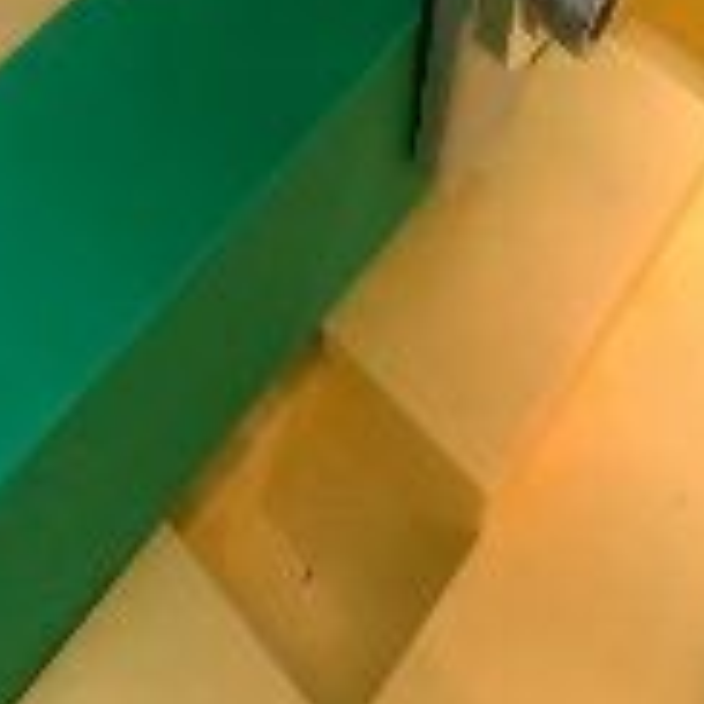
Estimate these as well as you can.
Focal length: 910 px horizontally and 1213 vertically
Comparing the point at (170, 481) and the point at (360, 545), the smaller distance from the camera belongs to the point at (170, 481).
The camera depth at the point at (262, 227) is 4in.
When the point at (274, 666) and the point at (20, 418) are compared by distance to the camera, the closer is the point at (20, 418).
From where the picture was taken, the point at (49, 158) is about 4in away.
The range from the camera to the point at (49, 83) is 4in.
